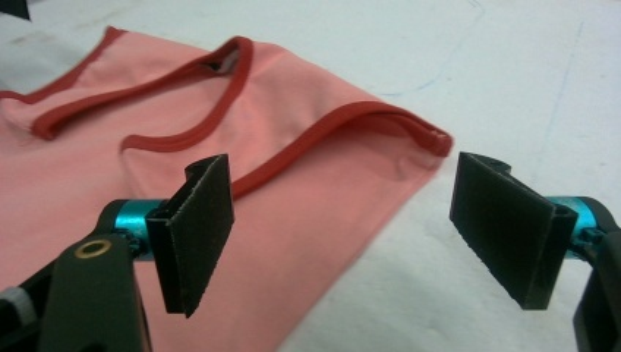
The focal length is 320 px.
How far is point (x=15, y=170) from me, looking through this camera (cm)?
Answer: 20.6
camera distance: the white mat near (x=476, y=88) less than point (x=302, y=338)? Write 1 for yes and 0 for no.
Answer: 0
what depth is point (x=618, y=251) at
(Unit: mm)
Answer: 61
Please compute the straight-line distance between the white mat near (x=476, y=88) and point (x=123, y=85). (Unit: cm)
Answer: 26.5
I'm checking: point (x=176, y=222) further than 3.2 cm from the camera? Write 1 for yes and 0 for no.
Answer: 1
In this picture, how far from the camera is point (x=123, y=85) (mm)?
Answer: 255
